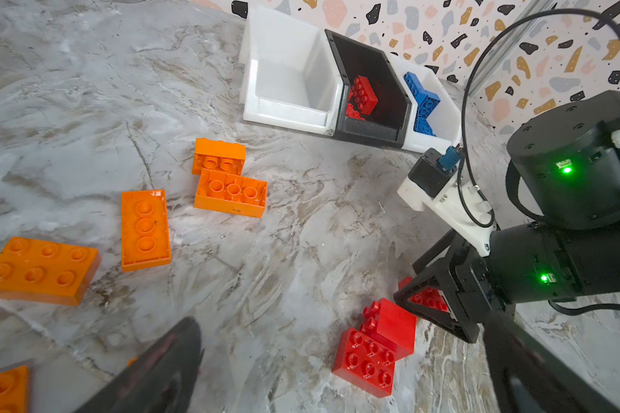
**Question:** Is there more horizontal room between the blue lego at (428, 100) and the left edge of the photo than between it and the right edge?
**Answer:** Yes

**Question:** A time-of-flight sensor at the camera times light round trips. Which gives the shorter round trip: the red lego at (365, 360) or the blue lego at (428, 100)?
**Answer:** The red lego

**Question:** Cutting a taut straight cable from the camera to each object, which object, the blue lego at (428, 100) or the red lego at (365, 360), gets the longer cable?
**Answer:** The blue lego

